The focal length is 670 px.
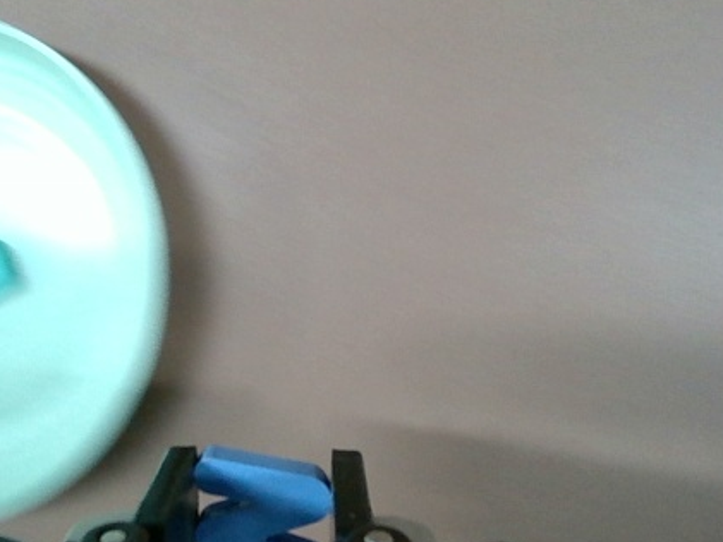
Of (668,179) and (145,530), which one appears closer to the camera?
(145,530)

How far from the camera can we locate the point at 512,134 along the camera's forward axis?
0.253 meters

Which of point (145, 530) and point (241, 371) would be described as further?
point (241, 371)

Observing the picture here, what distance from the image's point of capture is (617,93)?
0.250m

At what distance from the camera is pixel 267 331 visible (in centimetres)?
26.0

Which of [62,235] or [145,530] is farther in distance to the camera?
[62,235]

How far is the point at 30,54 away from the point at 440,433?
0.701ft

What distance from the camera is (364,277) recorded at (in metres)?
0.257

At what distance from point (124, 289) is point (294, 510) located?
141mm

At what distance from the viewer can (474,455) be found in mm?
257

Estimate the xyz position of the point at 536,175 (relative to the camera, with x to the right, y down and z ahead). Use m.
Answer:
(0.064, -0.036, 0.253)

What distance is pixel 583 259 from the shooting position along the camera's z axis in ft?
0.829

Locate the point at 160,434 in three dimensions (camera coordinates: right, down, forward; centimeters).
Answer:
(-8.1, 6.6, 26.4)

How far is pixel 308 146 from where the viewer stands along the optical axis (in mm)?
257

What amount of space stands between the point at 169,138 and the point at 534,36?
0.478 ft

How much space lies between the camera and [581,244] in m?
0.253

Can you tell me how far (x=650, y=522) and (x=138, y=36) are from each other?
0.888 feet

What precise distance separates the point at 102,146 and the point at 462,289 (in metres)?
0.150

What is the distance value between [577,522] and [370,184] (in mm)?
148

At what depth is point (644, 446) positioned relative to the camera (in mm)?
254

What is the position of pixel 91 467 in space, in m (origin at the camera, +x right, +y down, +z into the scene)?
(-0.110, 0.080, 0.265)
